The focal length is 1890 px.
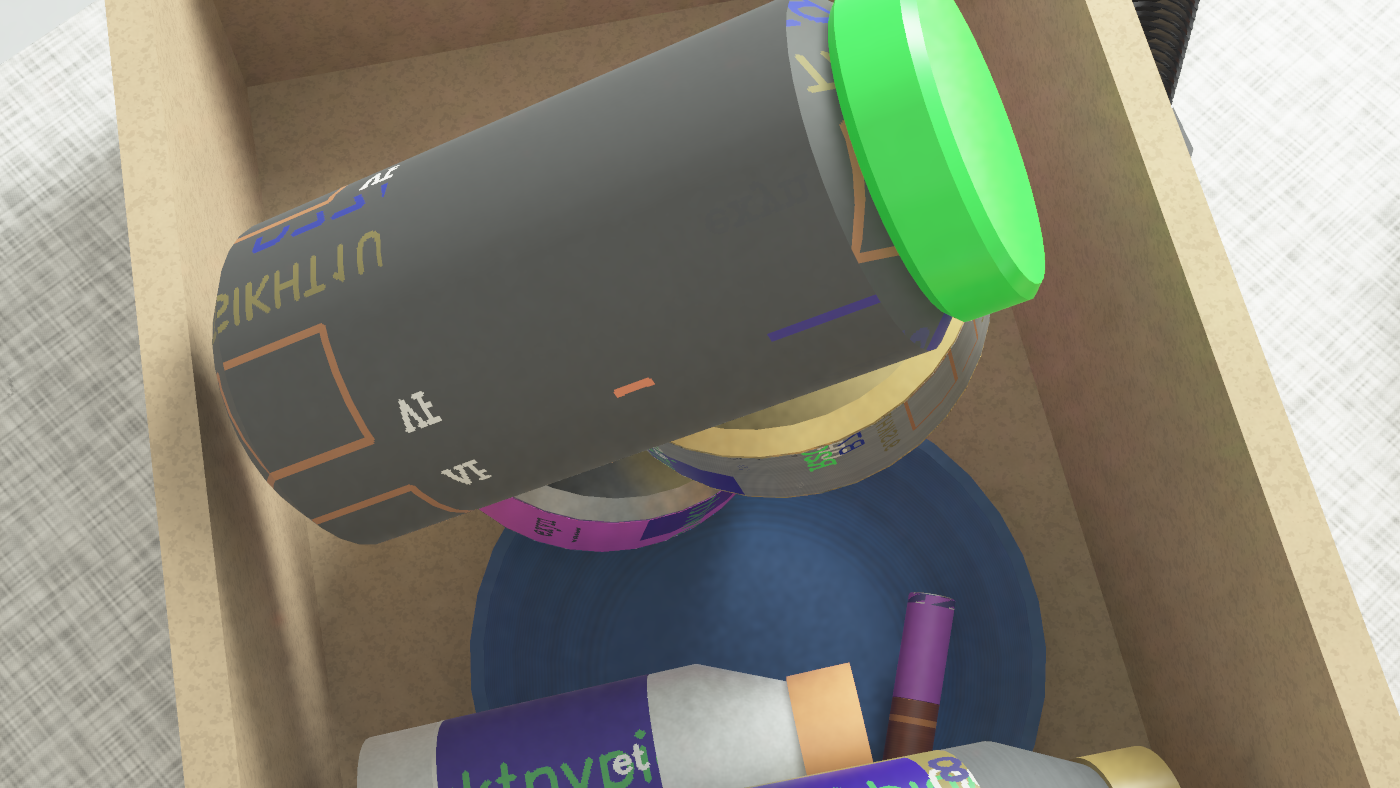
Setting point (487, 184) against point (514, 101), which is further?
point (514, 101)

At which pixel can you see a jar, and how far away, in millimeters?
(627, 264), 296 millimeters

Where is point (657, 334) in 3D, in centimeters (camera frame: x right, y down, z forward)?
(-0.7, -0.9, 29.9)

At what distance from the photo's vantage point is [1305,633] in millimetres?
327

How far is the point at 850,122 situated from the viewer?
28.6cm

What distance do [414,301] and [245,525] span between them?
0.270 ft

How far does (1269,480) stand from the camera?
1.096 feet

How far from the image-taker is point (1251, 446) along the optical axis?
0.34 meters

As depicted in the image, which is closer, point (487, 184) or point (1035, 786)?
point (487, 184)

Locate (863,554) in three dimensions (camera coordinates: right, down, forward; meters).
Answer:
(0.039, 0.038, 0.447)

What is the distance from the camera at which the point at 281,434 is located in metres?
0.32

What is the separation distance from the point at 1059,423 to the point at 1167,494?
72mm

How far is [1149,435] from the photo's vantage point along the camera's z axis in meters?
0.39

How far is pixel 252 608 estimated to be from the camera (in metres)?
0.36

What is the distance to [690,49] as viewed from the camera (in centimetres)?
30.5

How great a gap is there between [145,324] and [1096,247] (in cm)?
19.4

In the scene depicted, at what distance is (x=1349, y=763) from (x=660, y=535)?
0.515 ft

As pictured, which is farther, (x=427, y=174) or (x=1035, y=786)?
(x=1035, y=786)
